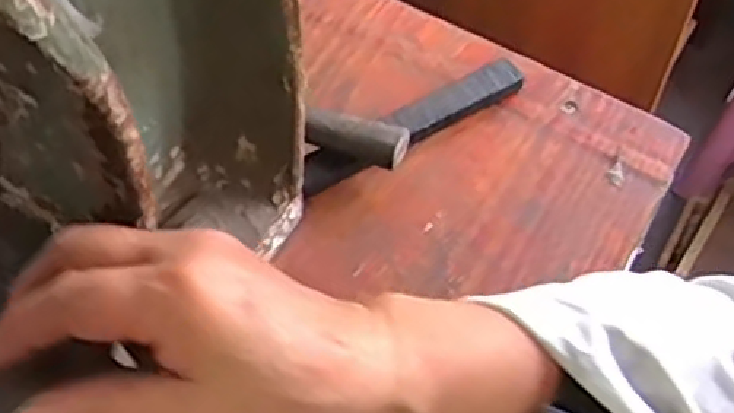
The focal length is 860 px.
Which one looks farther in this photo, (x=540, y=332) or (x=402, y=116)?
(x=402, y=116)

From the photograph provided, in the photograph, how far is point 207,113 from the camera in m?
0.42

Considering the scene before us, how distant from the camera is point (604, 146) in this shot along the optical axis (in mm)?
486

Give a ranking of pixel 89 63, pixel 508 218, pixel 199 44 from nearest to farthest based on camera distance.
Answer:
pixel 89 63
pixel 199 44
pixel 508 218

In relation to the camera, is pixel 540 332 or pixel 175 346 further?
pixel 540 332

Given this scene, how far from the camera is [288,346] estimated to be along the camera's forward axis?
26.7 centimetres

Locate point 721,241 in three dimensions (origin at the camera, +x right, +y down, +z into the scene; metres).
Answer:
(0.469, 0.047, 1.100)

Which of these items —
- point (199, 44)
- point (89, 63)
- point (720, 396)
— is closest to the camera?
point (89, 63)

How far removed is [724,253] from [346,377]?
948 millimetres

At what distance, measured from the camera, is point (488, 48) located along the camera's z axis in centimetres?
52.8

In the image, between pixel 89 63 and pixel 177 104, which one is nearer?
pixel 89 63

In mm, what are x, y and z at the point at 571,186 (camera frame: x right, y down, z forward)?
(114, -11, 473)

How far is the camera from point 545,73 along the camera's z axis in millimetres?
520

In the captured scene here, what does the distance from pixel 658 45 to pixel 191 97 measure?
65.0 cm

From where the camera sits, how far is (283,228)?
1.445 ft

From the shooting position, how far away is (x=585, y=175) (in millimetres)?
476

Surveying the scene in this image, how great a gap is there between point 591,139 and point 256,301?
0.928ft

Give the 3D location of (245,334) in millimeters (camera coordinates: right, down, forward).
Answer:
(-36, 38, 263)

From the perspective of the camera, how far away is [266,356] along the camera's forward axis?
26.4 cm

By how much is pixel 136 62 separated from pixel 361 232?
14.1cm

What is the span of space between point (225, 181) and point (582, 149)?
0.20 meters

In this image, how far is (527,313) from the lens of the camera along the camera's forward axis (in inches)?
12.23

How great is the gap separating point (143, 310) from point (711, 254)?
37.98 inches
